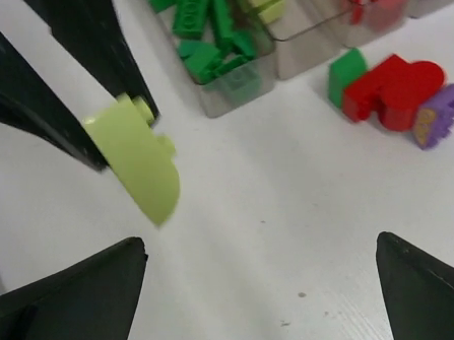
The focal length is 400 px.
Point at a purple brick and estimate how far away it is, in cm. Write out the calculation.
Pixel: (438, 113)
Edge pixels: (422, 147), (451, 84)
Size in pixels = √((451 - 422)² + (147 - 84)²) = 69 px
True size ≈ 6.1 cm
Distance from the camera = focal length × true size / size in pixels = 400 × 6.1 / 69 = 35.4 cm
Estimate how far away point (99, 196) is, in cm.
36.6
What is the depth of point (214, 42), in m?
0.41
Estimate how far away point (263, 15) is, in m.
0.40
